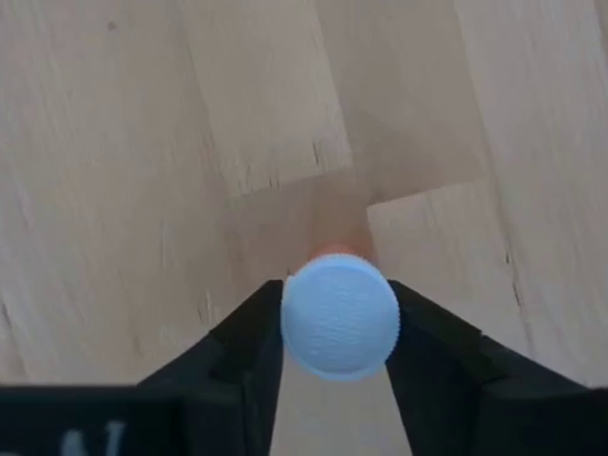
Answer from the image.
Operator: Depth estimate for the spot at [397, 122], please.
Robot: 0.146 meters.
Operator: Can you measure the spot at [397, 122] to the spot at [362, 272]?
Robot: 0.078 meters.
Operator: The spot at [584, 359] is how far from the camera?
Robot: 0.150 meters.
Operator: Where along the depth axis is the spot at [381, 261], counting from the camera?
Robot: 0.149 meters.
Operator: What's the camera's distance to the spot at [43, 252]?
Robot: 0.153 meters.
Operator: Checking: how far is the spot at [362, 272] from my camera right now?
Robot: 0.088 meters.
